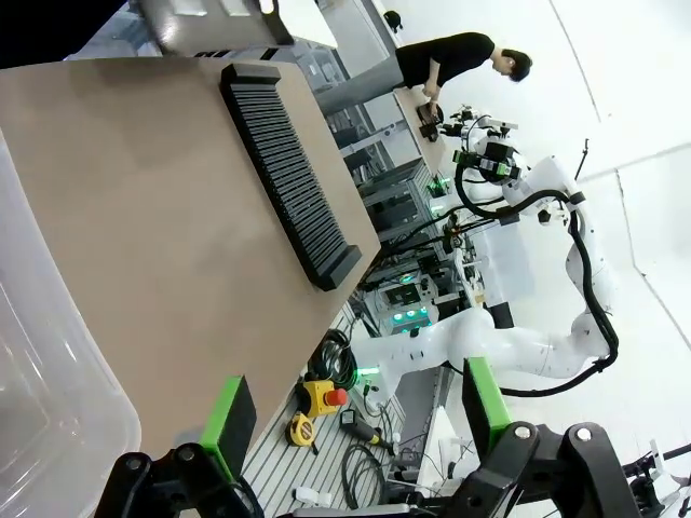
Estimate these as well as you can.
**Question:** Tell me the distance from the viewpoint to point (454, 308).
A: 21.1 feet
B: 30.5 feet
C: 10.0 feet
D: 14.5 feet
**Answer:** C: 10.0 feet

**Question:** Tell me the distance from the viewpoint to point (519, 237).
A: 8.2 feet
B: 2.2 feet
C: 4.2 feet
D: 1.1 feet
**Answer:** A: 8.2 feet

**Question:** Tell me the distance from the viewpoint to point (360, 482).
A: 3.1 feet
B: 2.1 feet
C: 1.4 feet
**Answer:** A: 3.1 feet

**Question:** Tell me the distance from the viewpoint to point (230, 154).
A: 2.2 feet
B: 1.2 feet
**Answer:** A: 2.2 feet

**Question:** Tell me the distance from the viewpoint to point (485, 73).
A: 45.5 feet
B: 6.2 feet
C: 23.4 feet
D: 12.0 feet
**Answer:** D: 12.0 feet

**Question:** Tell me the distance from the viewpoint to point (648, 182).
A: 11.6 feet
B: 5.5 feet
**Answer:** A: 11.6 feet

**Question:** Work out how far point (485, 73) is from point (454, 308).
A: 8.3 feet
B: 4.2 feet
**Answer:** A: 8.3 feet

